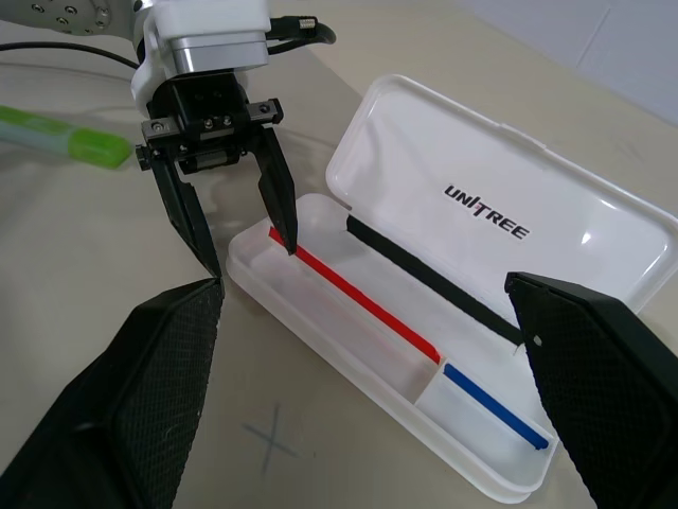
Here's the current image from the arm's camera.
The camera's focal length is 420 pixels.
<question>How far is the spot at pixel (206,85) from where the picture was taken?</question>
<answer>About 0.21 metres.</answer>
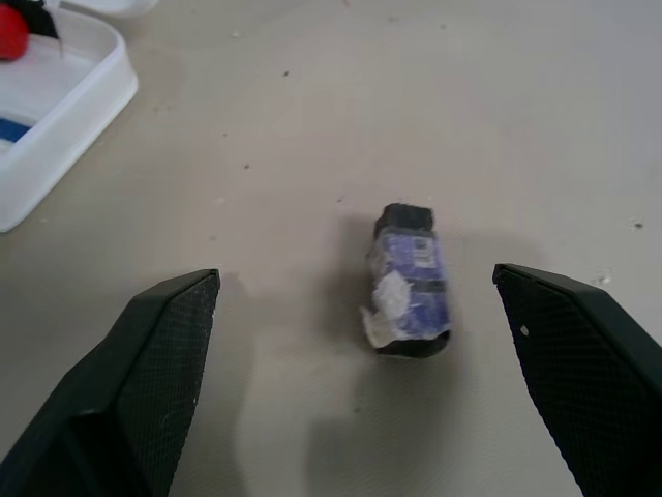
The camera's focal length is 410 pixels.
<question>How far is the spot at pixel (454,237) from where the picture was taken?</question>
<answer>About 0.12 metres.</answer>
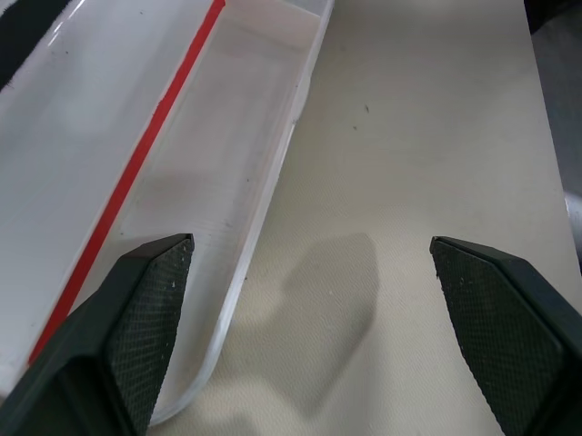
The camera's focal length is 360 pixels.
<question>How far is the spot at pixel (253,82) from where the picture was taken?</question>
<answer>About 0.13 metres.</answer>
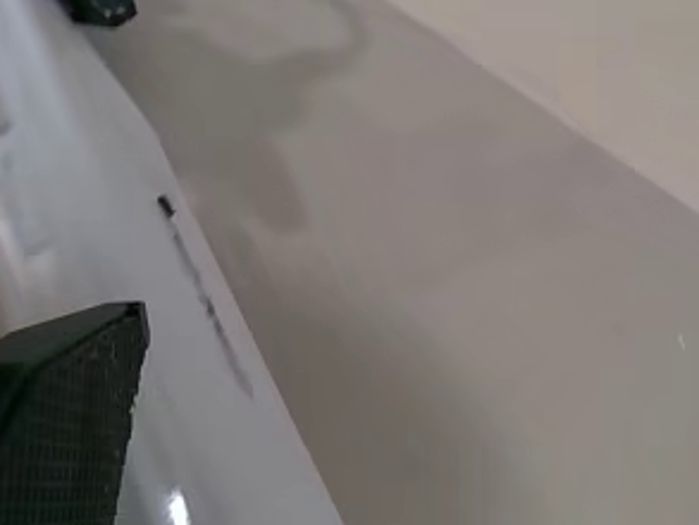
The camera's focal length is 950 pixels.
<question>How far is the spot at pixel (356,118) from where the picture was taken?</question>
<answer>About 0.34 metres.</answer>
